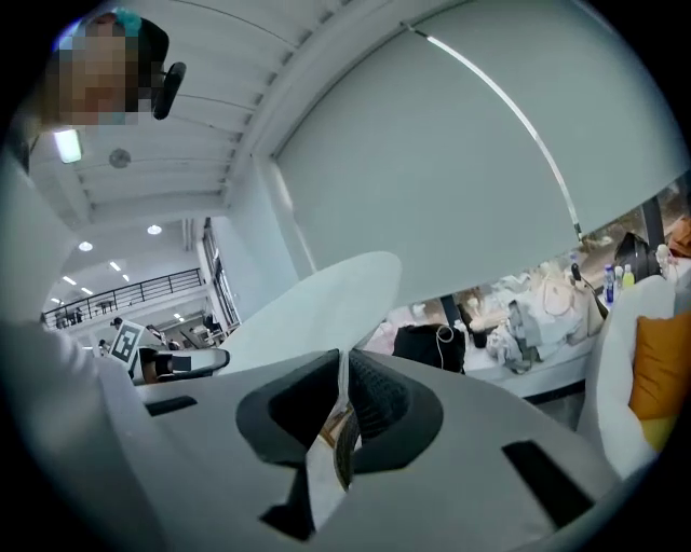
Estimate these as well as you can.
Would you say the spot at pixel x=481, y=345 is behind the spot at pixel x=253, y=142, depth-wise, from the camera's view?

no

Estimate the distance from the camera to the spot at pixel x=300, y=164. Give it in metres.

1.25 m, roughly.

How far are the spot at pixel x=460, y=356 and the spot at pixel x=303, y=185 from each other, in metres?

approx 1.60 m

What distance is the spot at pixel x=441, y=322 from the camera at, in metres?

Maybe 1.14 m.

which is deeper the spot at pixel x=215, y=305 or the spot at pixel x=460, y=356

The spot at pixel x=215, y=305 is further.

how far away is the spot at pixel x=481, y=345 from the spot at pixel x=441, y=322
Give it in metres.

About 0.43 m.

